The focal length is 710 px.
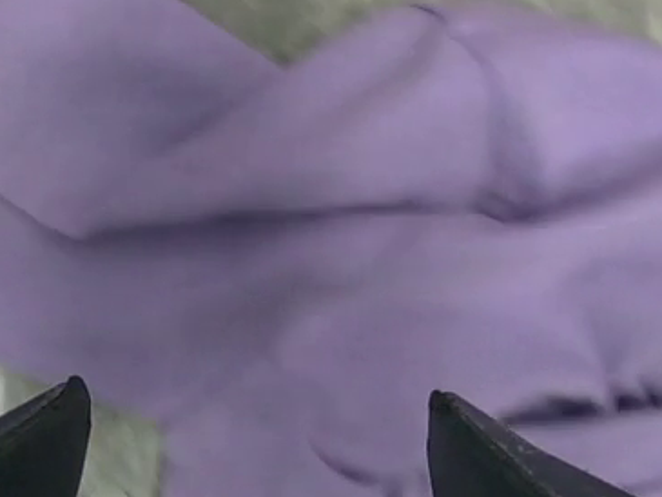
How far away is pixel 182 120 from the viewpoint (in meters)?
0.21

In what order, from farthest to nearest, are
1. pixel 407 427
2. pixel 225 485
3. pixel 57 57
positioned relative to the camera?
pixel 407 427 > pixel 225 485 > pixel 57 57

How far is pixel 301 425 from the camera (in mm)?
223

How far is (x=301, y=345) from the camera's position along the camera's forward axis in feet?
0.73

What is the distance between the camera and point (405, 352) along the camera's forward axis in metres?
0.23

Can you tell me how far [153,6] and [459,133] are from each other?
9.6 centimetres

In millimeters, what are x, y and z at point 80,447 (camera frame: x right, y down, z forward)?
(-51, 41, 139)

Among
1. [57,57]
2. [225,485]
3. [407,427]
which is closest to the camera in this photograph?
[57,57]

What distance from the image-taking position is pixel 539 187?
0.23 m

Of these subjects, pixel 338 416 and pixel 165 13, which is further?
pixel 338 416

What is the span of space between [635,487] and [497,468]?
18.2 cm

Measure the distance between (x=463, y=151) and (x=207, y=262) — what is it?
0.279ft

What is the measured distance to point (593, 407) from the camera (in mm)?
250

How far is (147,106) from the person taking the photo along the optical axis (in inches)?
8.01

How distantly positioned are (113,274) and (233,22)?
0.08 metres

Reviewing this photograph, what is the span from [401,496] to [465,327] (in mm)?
61

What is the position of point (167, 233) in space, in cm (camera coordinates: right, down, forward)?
(-4.8, -0.4, 20.6)

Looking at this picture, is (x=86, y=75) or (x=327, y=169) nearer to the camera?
(x=86, y=75)

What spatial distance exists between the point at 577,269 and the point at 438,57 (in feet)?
0.28

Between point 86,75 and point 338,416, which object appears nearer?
point 86,75

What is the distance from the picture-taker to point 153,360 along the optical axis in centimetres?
20.6

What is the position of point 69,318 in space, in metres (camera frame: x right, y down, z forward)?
(-0.075, 0.020, 0.198)

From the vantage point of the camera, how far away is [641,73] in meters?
0.22
